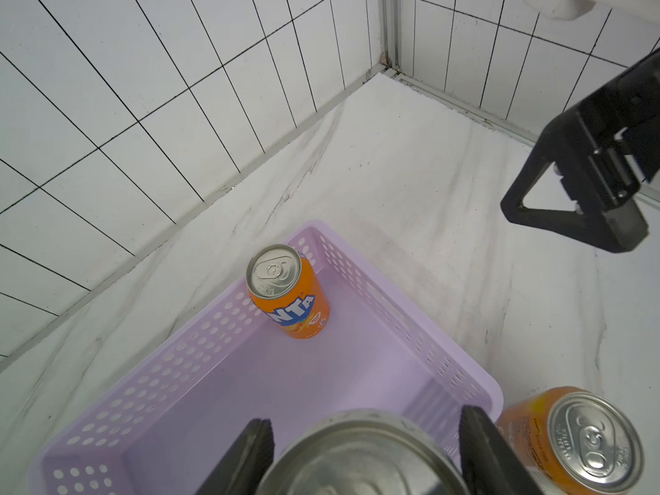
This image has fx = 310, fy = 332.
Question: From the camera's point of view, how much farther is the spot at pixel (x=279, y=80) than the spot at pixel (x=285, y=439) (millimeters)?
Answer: Around 442 mm.

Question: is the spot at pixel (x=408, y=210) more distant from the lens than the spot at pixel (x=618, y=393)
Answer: Yes.

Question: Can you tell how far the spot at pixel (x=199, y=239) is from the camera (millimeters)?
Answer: Around 460 mm.

